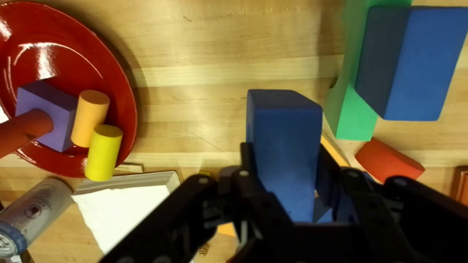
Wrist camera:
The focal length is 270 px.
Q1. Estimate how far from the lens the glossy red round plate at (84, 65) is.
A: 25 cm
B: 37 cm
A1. B

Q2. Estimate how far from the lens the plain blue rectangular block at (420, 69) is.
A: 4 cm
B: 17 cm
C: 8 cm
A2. B

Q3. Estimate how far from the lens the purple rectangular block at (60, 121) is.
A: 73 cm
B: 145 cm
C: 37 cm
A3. C

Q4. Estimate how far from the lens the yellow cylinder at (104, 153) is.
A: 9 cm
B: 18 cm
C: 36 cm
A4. C

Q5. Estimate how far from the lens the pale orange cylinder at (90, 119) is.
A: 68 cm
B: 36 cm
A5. B

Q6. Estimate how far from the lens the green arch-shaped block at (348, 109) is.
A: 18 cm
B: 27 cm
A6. B

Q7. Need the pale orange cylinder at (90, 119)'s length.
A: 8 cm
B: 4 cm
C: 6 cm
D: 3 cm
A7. A

